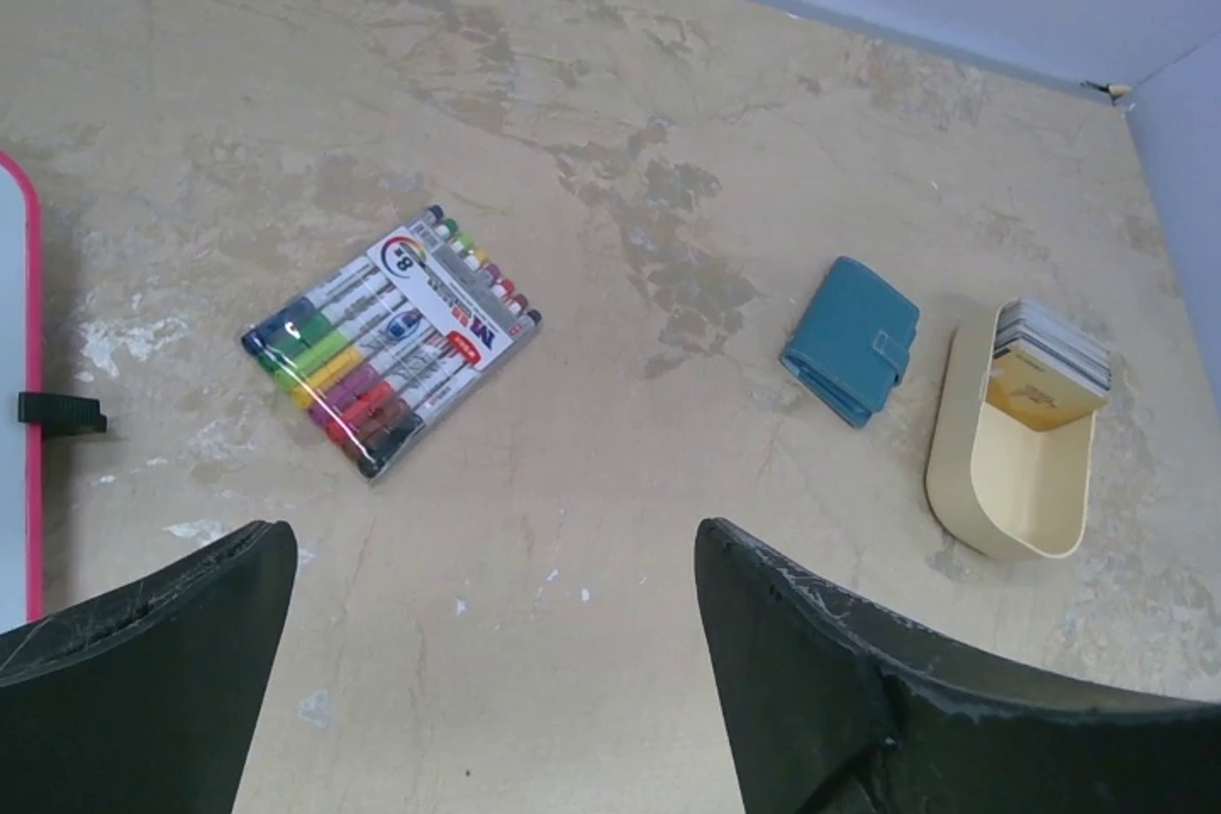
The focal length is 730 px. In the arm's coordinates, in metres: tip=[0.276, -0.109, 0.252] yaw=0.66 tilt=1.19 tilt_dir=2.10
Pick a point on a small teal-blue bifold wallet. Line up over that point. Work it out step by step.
Small teal-blue bifold wallet: at (845, 351)
Spot straight below the gripper: (359, 614)
Offset right in the picture ≈ 0.306 m
Offset up in the picture ≈ 0.179 m
Picture right, in the arm's axes = (cos(yaw), sin(yaw)) = (cos(0.66), sin(0.66)) = (0.790, 0.613)
Picture up, in the arm's axes = (-sin(yaw), cos(yaw)) = (-0.613, 0.790)
Move = offset right × picture right + offset up × picture up = 0.306 × (0.790, 0.613) + 0.179 × (-0.613, 0.790) = (0.132, 0.329) m
Target = tip + move = (0.276, -0.109) + (0.132, 0.329) = (0.408, 0.220) m
Distance to move = √(0.132² + 0.329²) = 0.354 m
Lined up already (within 0.02 m)? 0.354 ≥ 0.02, so no
